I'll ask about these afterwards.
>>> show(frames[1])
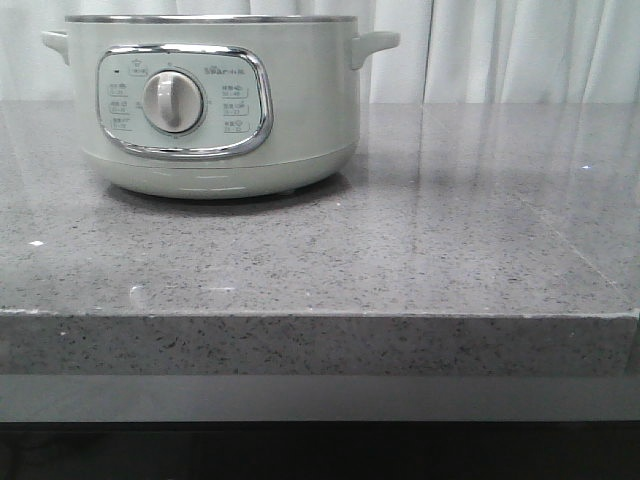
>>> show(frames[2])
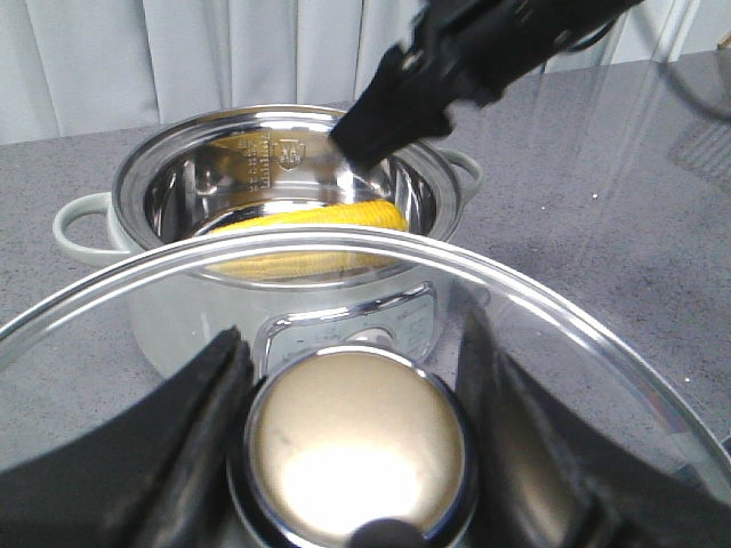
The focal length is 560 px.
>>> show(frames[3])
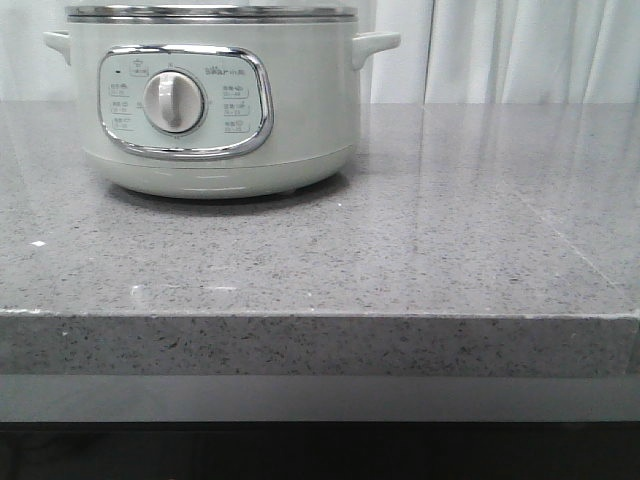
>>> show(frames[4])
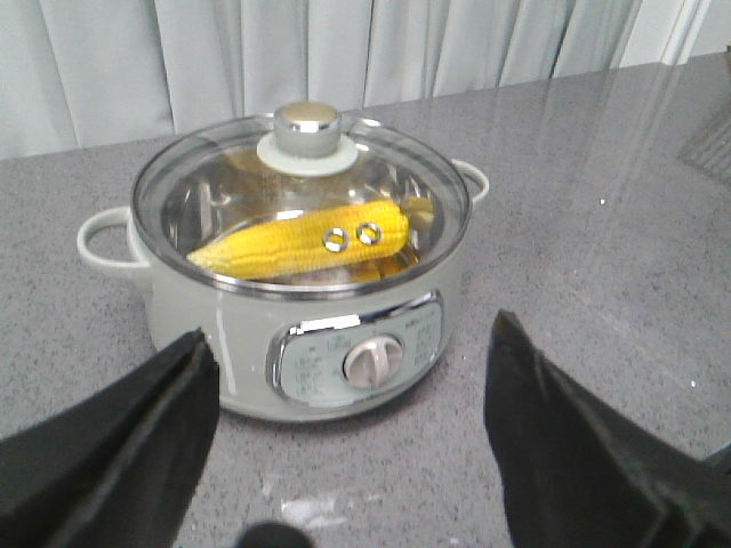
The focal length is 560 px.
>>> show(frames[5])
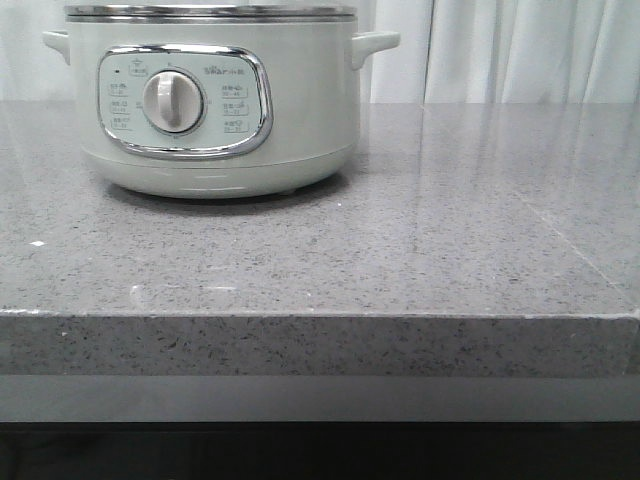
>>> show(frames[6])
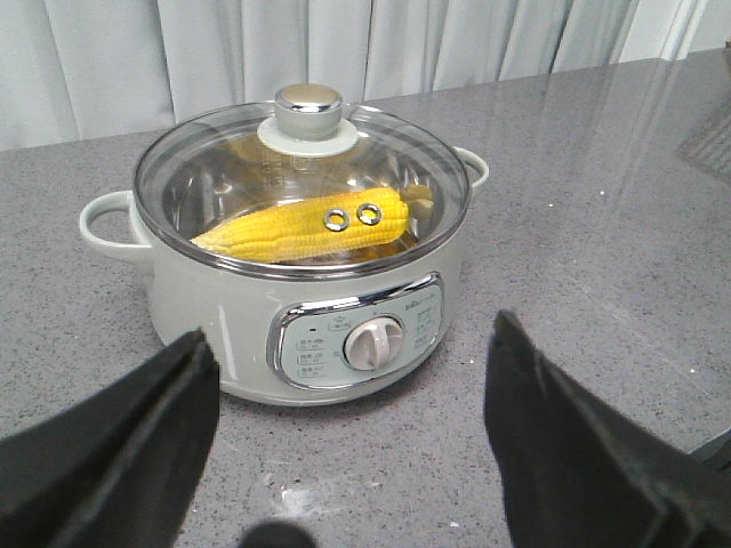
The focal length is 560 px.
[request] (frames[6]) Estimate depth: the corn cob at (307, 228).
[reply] roughly 0.437 m
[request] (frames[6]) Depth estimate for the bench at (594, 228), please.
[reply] roughly 0.621 m
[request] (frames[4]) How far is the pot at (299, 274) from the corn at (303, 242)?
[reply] roughly 0.025 m
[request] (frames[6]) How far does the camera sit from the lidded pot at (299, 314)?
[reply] roughly 0.326 m
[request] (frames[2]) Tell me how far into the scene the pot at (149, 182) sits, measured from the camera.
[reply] roughly 0.387 m
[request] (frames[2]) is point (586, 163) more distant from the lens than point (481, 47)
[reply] yep
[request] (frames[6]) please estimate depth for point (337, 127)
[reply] roughly 0.381 m
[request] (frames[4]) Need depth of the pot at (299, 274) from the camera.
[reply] roughly 0.429 m
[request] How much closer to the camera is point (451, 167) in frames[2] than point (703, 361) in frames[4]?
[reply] 0.064 m
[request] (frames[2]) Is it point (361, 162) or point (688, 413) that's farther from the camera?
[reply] point (361, 162)
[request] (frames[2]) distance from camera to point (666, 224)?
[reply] roughly 0.637 m
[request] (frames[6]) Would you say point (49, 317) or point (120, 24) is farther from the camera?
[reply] point (120, 24)
